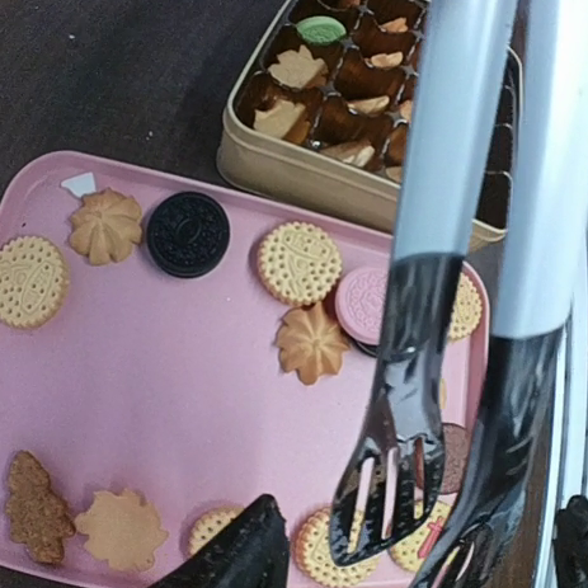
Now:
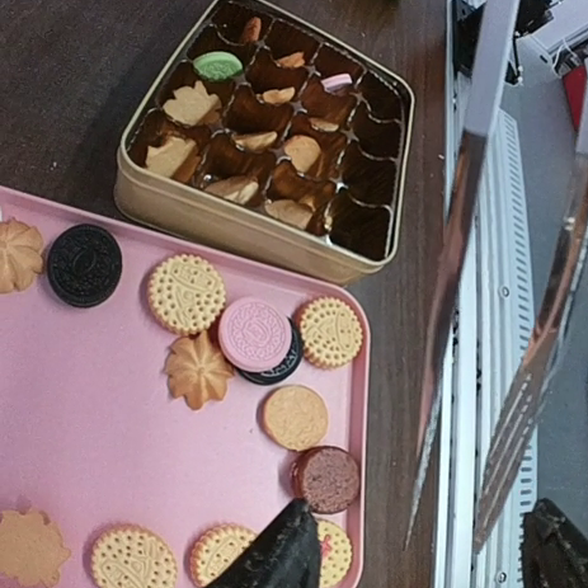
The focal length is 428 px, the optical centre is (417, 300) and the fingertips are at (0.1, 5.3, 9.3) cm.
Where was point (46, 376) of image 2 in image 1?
[146, 350]
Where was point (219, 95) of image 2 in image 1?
[325, 60]
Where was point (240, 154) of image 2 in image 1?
[352, 118]
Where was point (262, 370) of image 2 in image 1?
[380, 342]
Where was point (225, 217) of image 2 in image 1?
[342, 181]
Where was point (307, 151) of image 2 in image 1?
[421, 115]
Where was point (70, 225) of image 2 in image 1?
[171, 193]
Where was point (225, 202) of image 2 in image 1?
[343, 165]
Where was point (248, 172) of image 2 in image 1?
[360, 137]
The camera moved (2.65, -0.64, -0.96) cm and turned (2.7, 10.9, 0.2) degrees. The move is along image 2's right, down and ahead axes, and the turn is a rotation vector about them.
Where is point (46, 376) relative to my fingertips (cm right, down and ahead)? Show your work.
Same point in image 1: (146, 350)
Lens distortion: too large to triangulate
Depth by eye ≈ 16.6 cm
Right of the camera ≈ -19.7 cm
Down from the camera ≈ 4.1 cm
Offset = (right, down, depth) - fingertips = (-19.7, 4.1, 16.6) - (0.1, 5.3, 9.3) = (-19.8, -1.2, 7.3) cm
Between the fingers? no
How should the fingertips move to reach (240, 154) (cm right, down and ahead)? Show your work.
Same point in image 1: (352, 118)
Lens distortion: too large to triangulate
Depth by eye ≈ 23.5 cm
Right of the camera ≈ -10.8 cm
Down from the camera ≈ -8.9 cm
Offset = (right, down, depth) - fingertips = (-10.8, -8.9, 23.5) - (0.1, 5.3, 9.3) = (-10.9, -14.2, 14.2) cm
Between the fingers? no
